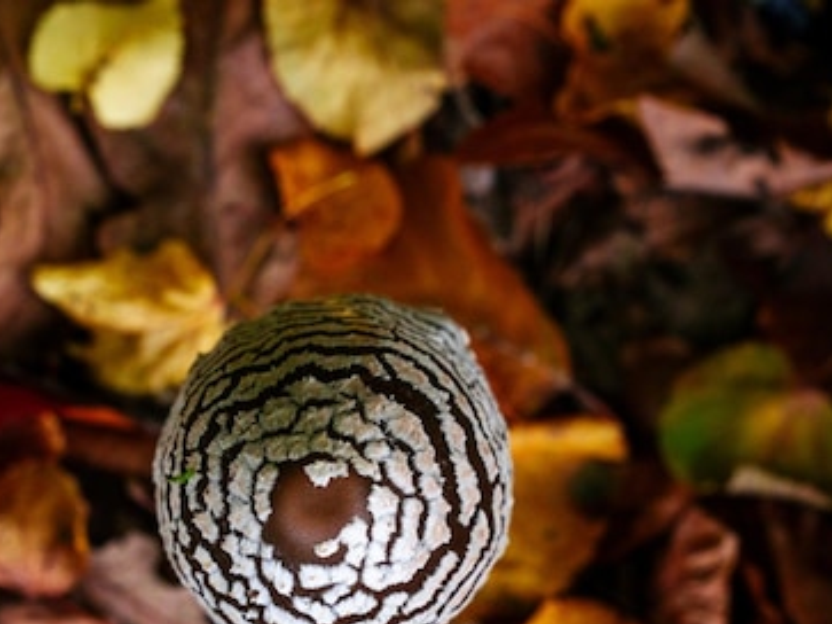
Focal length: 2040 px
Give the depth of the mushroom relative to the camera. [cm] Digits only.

32.9

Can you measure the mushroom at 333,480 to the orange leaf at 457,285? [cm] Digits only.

14.6

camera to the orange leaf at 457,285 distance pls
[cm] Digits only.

46.4

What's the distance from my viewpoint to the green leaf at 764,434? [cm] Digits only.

47.6

